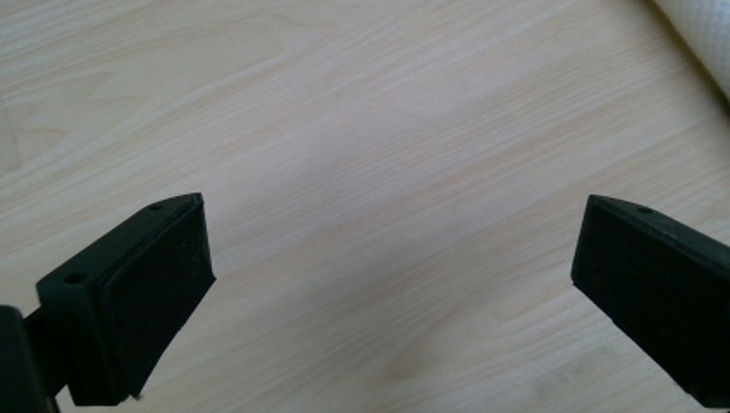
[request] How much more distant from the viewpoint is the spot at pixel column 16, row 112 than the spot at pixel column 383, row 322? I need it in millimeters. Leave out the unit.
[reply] 26
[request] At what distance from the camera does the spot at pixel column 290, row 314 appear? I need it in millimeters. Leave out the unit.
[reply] 161
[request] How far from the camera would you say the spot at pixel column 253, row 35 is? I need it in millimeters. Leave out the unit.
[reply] 194
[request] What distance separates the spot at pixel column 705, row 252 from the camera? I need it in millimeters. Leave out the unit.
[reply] 65
